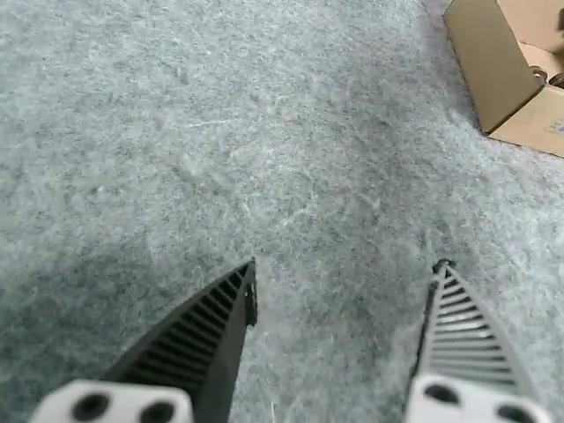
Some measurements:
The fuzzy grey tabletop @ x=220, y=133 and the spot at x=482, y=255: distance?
~16.8 centimeters.
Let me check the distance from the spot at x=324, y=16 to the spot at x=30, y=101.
~21.6 centimeters.
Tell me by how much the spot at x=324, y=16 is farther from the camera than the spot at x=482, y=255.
~7.2 centimeters.
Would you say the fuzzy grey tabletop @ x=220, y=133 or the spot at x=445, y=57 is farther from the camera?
The spot at x=445, y=57.
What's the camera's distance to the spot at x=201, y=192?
~19.6 centimeters.
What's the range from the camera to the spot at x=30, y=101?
~19.2 centimeters.
